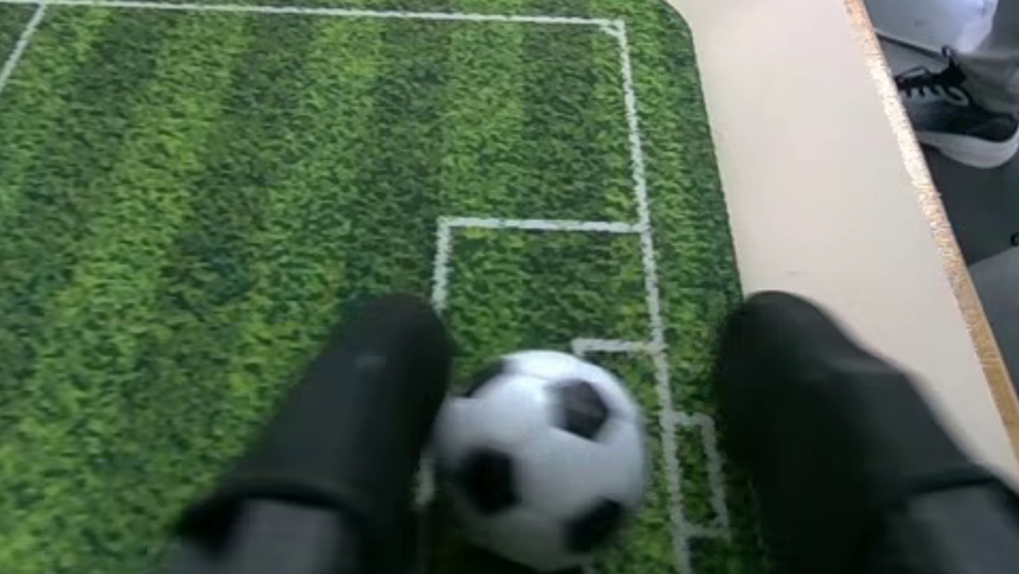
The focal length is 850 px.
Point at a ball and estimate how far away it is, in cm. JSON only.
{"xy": [542, 455], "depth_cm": 8.7}
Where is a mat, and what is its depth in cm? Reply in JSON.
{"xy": [163, 203], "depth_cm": 12.9}
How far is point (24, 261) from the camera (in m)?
0.122
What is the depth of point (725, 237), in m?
0.125
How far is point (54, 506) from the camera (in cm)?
10.0
